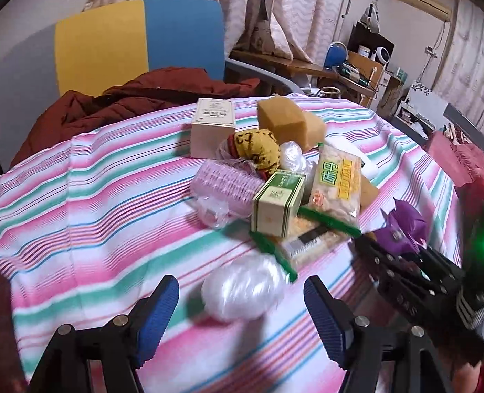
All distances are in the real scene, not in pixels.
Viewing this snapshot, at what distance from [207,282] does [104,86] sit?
2.827 ft

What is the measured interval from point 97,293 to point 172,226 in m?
0.089

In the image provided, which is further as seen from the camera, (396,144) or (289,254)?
(396,144)

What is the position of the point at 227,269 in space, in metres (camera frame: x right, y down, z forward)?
(-0.009, 0.046, 0.129)

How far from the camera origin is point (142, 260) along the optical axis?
0.153 meters

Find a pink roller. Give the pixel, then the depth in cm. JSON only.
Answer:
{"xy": [226, 186], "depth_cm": 18.8}

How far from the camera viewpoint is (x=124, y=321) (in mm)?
66

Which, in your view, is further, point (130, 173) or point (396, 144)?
point (396, 144)

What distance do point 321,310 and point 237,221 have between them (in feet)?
0.408

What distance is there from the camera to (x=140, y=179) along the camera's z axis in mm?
219

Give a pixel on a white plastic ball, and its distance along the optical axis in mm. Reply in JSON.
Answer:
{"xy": [242, 295], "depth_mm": 117}

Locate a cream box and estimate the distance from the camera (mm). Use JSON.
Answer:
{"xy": [213, 132], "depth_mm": 236}

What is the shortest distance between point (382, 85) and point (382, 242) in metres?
2.370

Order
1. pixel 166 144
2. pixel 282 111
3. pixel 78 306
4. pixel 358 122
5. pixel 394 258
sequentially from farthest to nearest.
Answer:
pixel 358 122, pixel 166 144, pixel 282 111, pixel 394 258, pixel 78 306

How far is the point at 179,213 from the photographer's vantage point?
19.2cm

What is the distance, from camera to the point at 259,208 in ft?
0.517

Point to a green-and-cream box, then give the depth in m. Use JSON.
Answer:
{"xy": [278, 204], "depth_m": 0.152}

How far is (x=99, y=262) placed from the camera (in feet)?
0.487

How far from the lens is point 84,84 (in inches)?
21.85

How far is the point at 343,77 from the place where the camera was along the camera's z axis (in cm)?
140.4

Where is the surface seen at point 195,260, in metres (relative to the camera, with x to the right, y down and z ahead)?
(-0.038, 0.051, 0.161)
